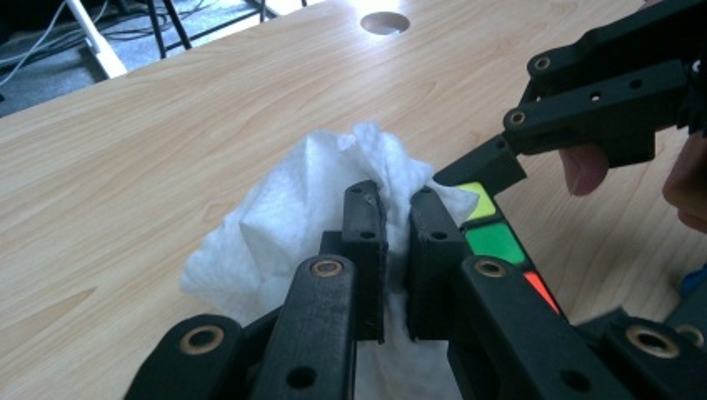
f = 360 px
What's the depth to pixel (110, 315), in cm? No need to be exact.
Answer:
18
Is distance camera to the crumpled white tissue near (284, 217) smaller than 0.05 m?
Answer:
No.
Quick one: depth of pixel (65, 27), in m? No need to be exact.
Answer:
1.56
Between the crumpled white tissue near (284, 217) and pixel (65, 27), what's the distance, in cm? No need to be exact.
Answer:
206
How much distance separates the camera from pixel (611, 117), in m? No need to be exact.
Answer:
0.11
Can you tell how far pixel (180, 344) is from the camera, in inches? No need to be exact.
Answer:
2
